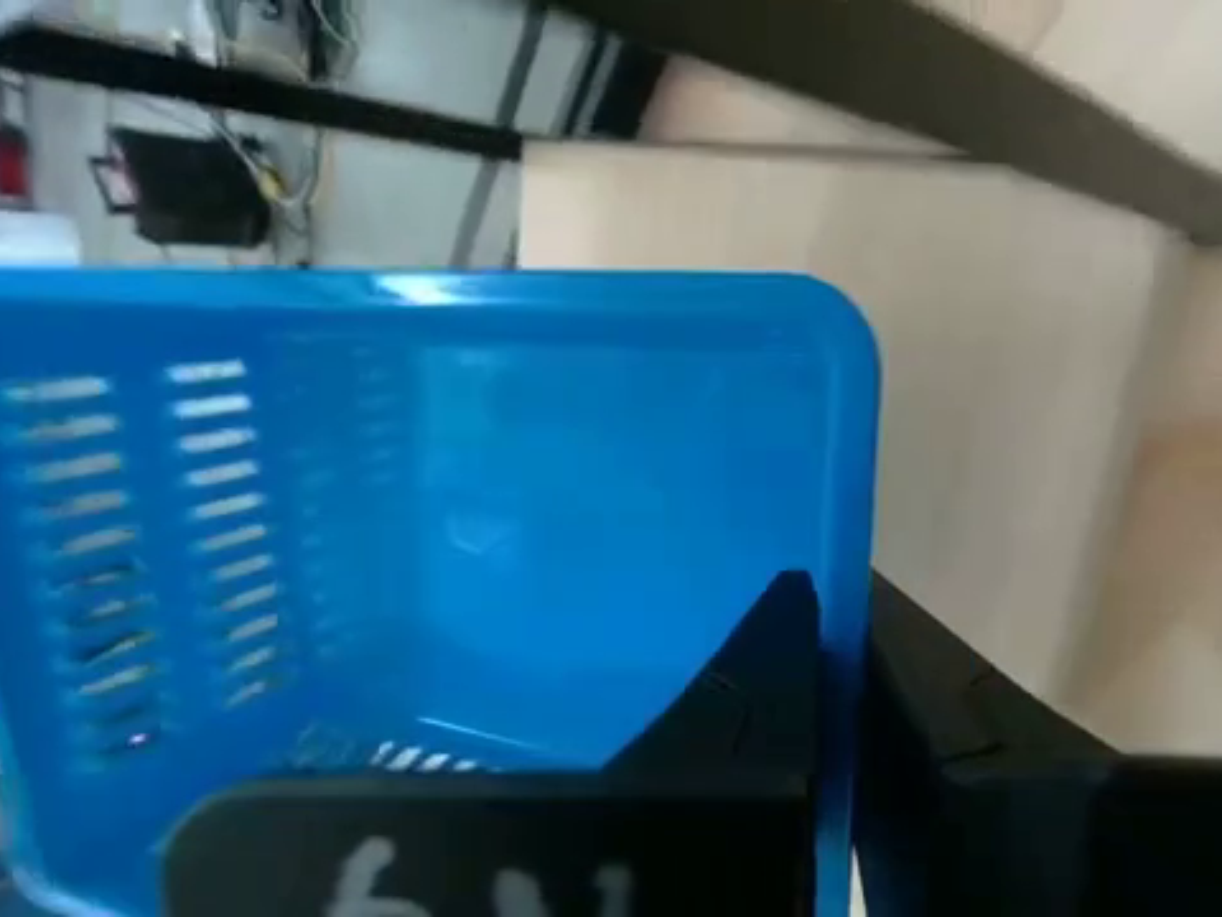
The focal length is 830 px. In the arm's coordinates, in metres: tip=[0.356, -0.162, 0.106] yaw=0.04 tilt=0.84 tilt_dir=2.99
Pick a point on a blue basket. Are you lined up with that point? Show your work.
Blue basket: at (314, 505)
Spot straight below the gripper: (1081, 499)
Error right in the image ≈ -0.126 m
Error up in the image ≈ -0.007 m
Image right, in the arm's axes = (cos(yaw), sin(yaw)) = (cos(0.04), sin(0.04)) = (0.999, 0.040)
Image up, in the arm's axes = (-sin(yaw), cos(yaw)) = (-0.040, 0.999)
Move = error right · image right + error up · image up = -0.126 · (0.999, 0.040) + (-0.007) · (-0.040, 0.999) = (-0.126, -0.012) m
Target = tip + move = (0.356, -0.162) + (-0.126, -0.012) = (0.230, -0.174) m
Length of the move = √((-0.126)² + (-0.012)²) = 0.127 m
Lined up (within 0.02 m)? 0.127 ≥ 0.02, so no
